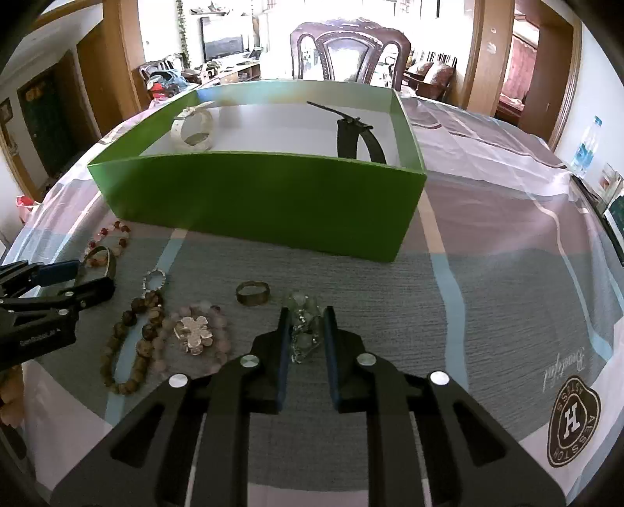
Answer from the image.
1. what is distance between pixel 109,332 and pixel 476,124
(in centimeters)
68.9
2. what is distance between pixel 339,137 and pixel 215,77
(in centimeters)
390.0
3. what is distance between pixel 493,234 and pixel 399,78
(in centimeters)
80.2
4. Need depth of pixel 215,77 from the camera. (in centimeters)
269.7
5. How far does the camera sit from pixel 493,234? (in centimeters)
17.9
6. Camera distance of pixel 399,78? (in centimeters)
65.9
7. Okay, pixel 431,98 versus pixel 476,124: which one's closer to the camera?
pixel 476,124
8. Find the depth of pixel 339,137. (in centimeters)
15.3
